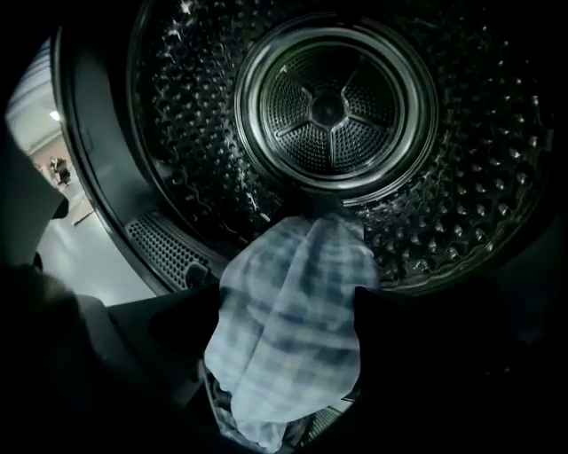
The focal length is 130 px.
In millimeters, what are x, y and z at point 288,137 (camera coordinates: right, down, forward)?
(17, -284, 391)

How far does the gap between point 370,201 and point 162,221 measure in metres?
0.487

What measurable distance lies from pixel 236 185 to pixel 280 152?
0.192m

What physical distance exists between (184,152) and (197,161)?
0.040m

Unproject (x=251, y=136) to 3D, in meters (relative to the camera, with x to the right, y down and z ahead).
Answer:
(-0.108, -0.301, 0.399)

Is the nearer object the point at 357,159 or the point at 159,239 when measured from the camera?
the point at 159,239

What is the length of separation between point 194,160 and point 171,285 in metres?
0.292

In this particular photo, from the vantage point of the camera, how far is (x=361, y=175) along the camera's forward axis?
14.09 inches

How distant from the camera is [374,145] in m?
0.302

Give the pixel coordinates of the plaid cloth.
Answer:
(288,329)

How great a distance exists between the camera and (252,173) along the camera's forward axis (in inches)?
17.68

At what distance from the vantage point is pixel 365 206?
379mm

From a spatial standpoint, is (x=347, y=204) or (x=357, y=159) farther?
(x=347, y=204)

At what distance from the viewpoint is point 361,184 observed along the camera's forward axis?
365 mm

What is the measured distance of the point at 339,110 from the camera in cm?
28.3

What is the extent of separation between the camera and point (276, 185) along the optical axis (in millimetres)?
476

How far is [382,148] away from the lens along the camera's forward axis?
293 mm
